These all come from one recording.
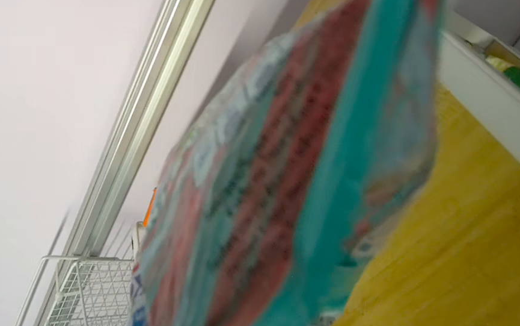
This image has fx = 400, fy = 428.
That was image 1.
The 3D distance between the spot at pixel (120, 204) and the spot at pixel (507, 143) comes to 344 mm.
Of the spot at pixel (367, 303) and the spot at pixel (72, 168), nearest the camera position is the spot at pixel (367, 303).
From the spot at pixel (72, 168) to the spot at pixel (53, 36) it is 144 mm.
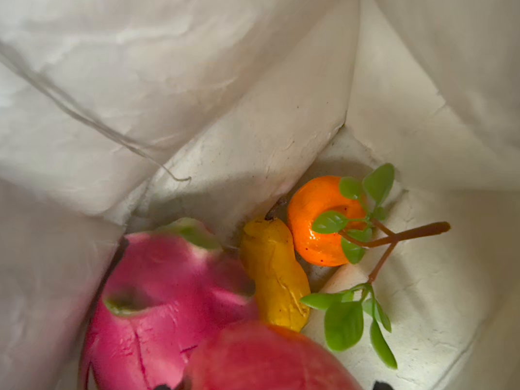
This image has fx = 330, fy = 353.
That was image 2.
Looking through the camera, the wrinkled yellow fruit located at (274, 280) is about 206 mm away.
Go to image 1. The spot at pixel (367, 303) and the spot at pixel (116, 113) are 265 mm apart.
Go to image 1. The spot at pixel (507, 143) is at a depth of 151 mm.
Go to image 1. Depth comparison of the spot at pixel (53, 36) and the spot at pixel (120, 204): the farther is the spot at pixel (120, 204).
